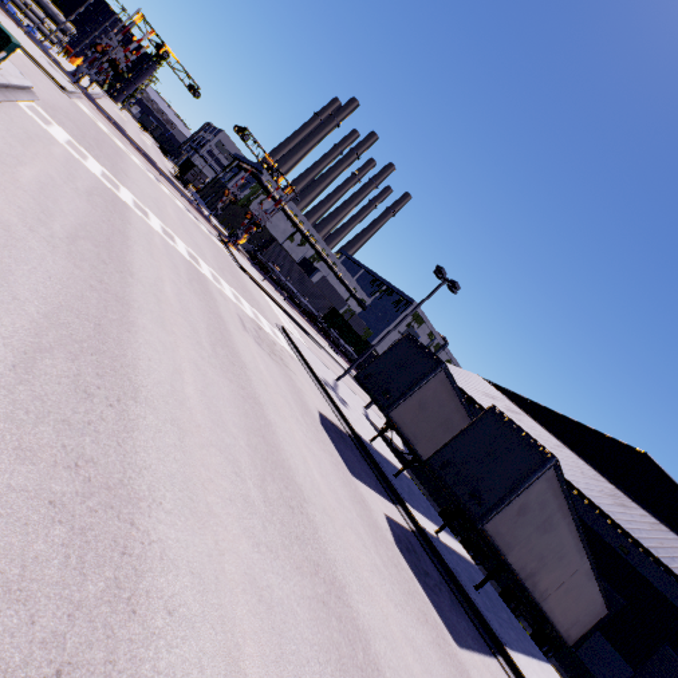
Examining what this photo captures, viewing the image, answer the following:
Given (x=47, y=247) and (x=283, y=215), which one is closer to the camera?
(x=47, y=247)

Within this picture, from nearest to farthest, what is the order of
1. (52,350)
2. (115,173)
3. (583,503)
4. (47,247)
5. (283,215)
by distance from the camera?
(52,350), (47,247), (115,173), (583,503), (283,215)

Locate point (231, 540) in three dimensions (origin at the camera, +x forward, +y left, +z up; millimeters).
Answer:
(5155, 1259, -2376)

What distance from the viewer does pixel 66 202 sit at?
10.2 meters

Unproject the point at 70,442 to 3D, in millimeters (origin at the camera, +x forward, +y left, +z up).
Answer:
(4262, 2551, -989)

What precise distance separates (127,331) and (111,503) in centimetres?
396

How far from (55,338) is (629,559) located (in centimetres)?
2642

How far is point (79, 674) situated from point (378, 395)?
1330cm

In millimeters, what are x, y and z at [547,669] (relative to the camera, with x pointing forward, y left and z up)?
(12969, -6484, -10241)

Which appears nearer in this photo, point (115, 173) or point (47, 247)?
point (47, 247)

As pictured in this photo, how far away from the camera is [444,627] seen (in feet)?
29.4

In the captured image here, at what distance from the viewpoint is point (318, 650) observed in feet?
16.0

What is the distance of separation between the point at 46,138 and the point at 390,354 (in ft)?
43.4

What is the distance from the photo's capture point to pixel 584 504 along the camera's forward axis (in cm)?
2355

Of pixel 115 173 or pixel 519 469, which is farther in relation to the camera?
pixel 115 173

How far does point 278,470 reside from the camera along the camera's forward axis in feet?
26.6

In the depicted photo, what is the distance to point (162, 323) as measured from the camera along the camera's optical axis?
9.19 metres

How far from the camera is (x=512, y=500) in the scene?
36.9ft

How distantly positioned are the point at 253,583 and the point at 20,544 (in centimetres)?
253

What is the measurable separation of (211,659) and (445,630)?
7.14m

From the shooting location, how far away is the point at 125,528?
398 centimetres

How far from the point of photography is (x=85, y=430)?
457cm

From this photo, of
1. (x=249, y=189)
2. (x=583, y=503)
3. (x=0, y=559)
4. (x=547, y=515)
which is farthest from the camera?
(x=249, y=189)
